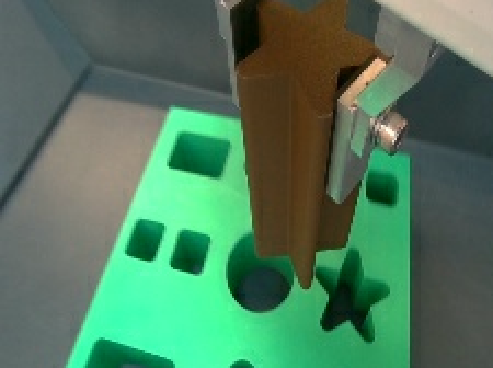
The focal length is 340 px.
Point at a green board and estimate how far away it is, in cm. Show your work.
Pixel: (233, 364)
Opposite edges: (95, 297), (408, 297)
Size in pixels = 408 - 95 = 313 px
Actual size ≈ 22.9 cm
Depth = focal length · actual size / size in pixels = 340 · 22.9 / 313 = 24.9 cm
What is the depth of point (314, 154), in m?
0.114
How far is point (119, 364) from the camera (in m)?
0.271
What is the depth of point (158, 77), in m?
0.423
